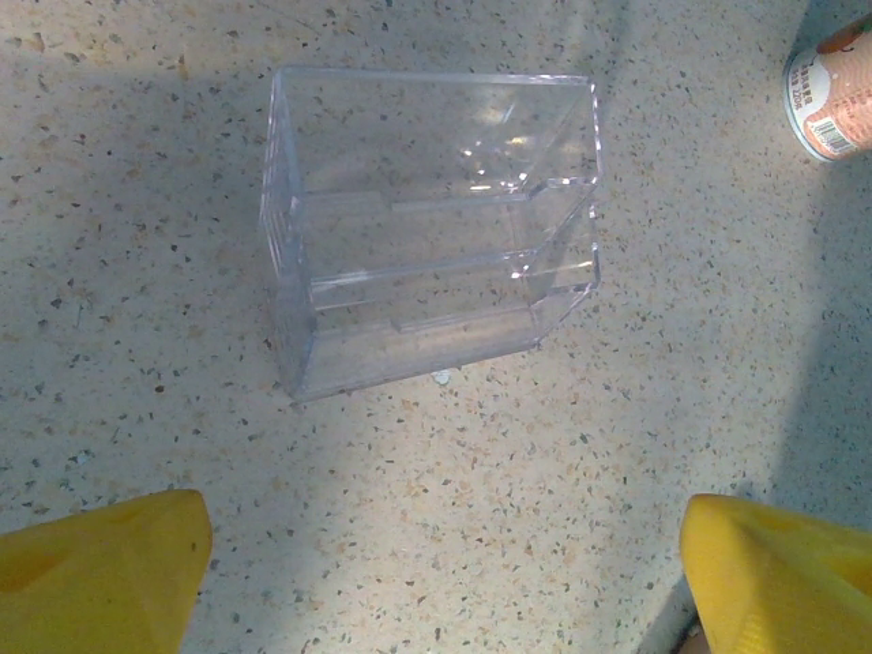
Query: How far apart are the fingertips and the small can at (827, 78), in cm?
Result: 35.6 cm
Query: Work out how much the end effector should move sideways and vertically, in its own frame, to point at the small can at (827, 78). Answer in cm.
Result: right by 22.0 cm, up by 6.3 cm
